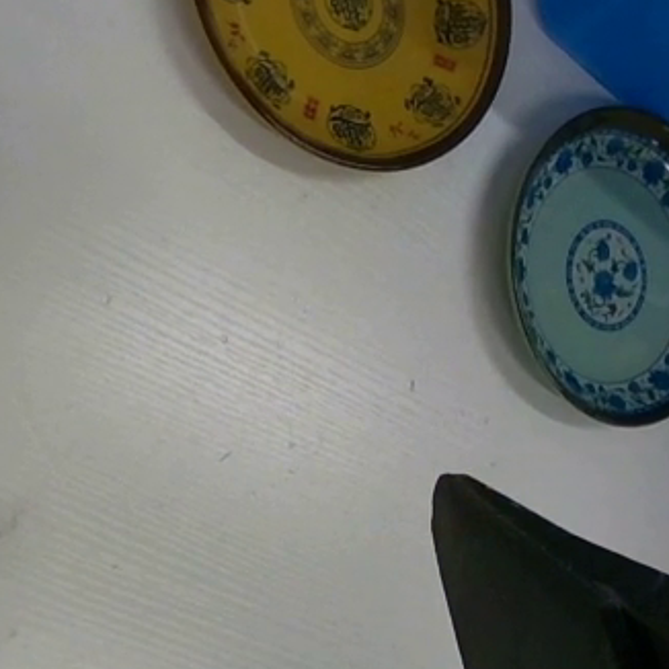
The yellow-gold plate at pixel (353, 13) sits 328 millimetres from the camera.
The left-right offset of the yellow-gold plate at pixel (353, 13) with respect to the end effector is 54 millimetres to the right.
